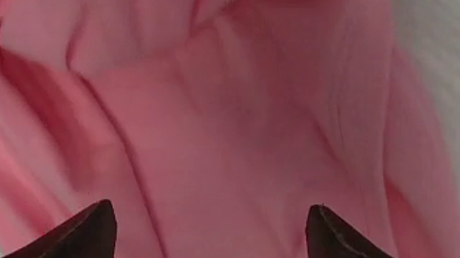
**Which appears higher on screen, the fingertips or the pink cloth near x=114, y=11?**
the pink cloth near x=114, y=11

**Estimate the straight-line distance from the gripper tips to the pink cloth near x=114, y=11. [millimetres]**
roughly 79 millimeters

